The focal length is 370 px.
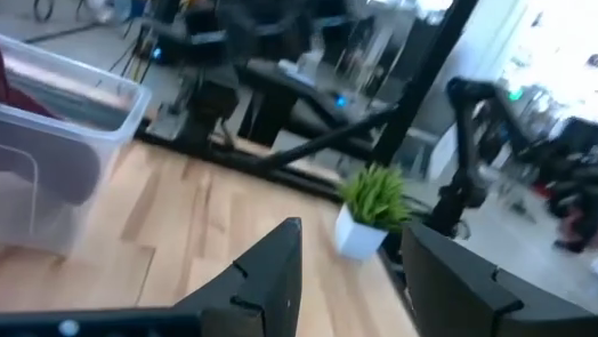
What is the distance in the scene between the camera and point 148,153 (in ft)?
2.291

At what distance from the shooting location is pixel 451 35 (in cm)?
56.5

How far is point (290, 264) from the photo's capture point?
8.0 centimetres

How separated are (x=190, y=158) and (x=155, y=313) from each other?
0.723 metres

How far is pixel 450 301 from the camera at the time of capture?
0.243ft

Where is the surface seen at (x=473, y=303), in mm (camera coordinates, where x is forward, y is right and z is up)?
(65, 32, -25)

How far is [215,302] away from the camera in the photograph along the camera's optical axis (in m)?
0.062

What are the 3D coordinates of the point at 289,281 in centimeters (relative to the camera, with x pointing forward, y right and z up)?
(8.0, -0.2, -2.5)

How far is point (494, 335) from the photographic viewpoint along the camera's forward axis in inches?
2.31

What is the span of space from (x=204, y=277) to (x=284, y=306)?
0.439 m

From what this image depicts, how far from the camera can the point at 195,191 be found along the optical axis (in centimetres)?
64.8

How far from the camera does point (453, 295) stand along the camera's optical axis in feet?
0.237

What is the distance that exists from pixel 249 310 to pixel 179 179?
2.059 feet

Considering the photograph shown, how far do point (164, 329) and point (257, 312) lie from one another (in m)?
0.024

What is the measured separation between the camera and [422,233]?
0.303ft

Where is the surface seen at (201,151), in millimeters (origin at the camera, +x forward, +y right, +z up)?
(716, -184, 32)
